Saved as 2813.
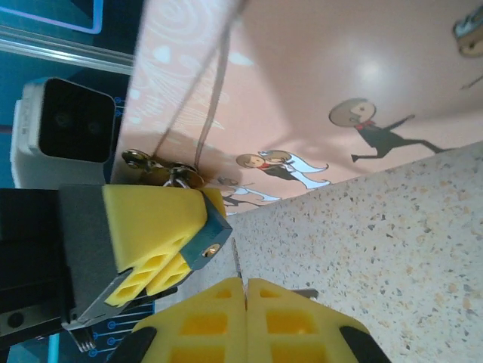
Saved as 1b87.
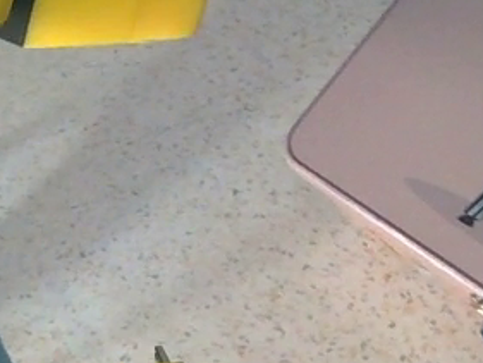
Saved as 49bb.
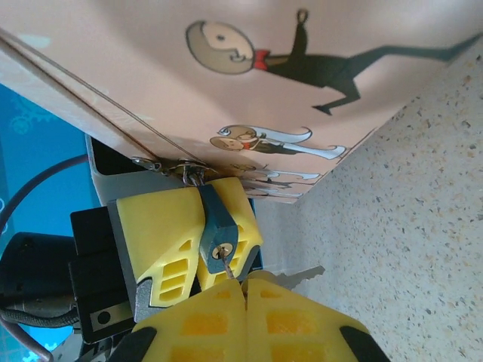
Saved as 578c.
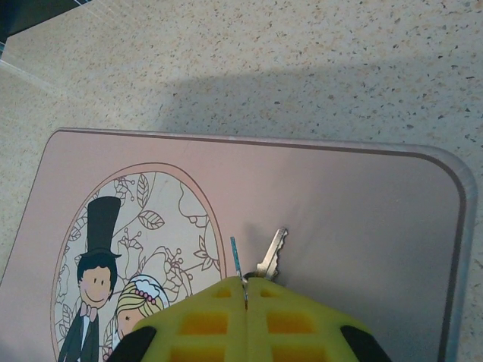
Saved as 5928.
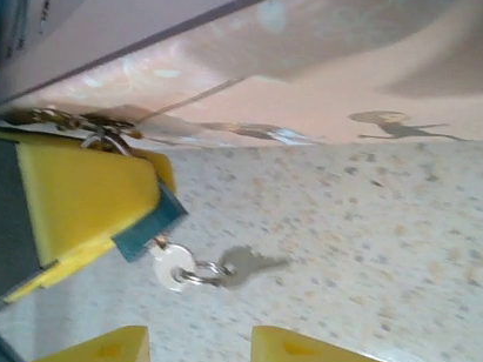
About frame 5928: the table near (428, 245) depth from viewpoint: 16.7 centimetres
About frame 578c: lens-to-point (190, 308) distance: 7.2 centimetres
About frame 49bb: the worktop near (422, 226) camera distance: 16.7 centimetres
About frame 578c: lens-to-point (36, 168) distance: 38.8 centimetres
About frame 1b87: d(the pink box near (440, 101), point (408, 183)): 3.9 centimetres
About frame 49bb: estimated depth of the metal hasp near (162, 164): 11.3 centimetres
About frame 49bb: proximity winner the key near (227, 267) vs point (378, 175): the key near (227, 267)
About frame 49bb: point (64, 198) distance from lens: 74.0 centimetres
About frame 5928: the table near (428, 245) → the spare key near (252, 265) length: 8.9 centimetres
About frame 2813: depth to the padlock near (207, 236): 11.5 centimetres
